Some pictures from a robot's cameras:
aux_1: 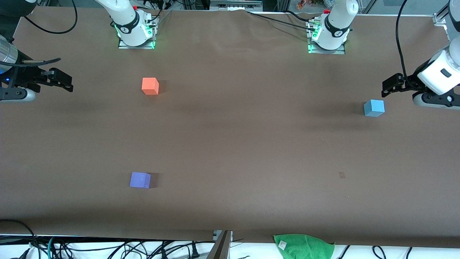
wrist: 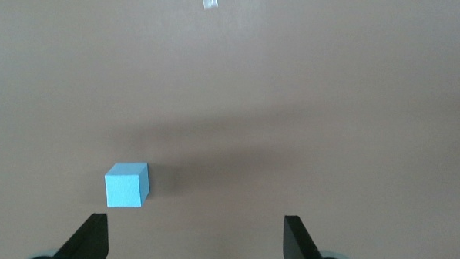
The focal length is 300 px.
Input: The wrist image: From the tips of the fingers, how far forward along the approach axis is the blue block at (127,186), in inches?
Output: 13 inches.
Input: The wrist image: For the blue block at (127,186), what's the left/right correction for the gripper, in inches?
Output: Left: 6 inches.
